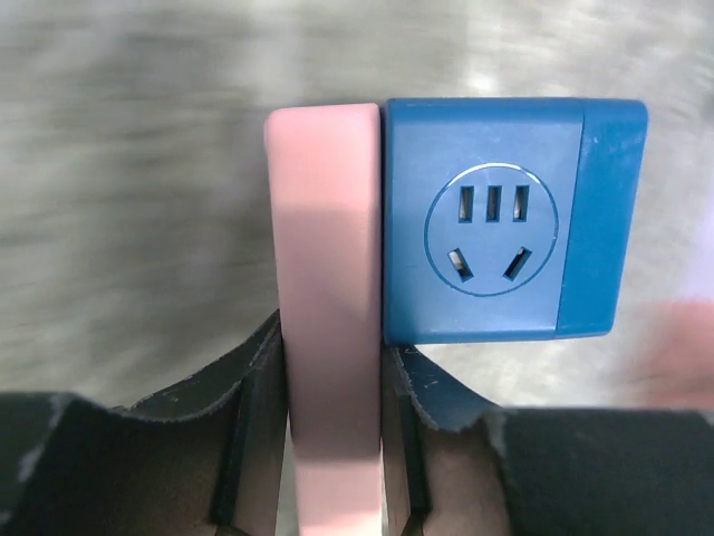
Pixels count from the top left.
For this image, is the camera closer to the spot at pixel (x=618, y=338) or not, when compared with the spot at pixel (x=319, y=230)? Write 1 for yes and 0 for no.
0
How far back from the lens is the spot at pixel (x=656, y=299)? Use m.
0.557 meters
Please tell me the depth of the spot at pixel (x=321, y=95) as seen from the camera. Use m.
0.158 meters
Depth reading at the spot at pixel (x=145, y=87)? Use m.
0.121 meters
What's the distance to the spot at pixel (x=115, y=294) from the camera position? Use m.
0.133 meters
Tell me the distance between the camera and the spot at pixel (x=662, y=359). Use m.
0.216 meters
